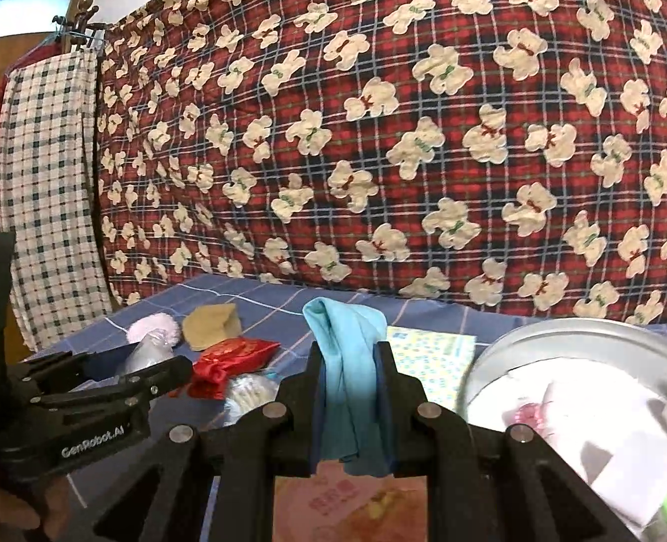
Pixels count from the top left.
The light blue cloth @ (x=352, y=377) lies at roughly 103 mm from the camera.
Of the spot at pixel (x=135, y=240) and the spot at pixel (x=395, y=371), the one farther from the camera is the spot at pixel (x=135, y=240).
The front-to-back separation from the spot at pixel (x=436, y=446) back to the spot at pixel (x=375, y=328) is 61 mm.
Of the spot at pixel (x=343, y=60) and the spot at pixel (x=331, y=398), the shallower in depth is the spot at pixel (x=331, y=398).
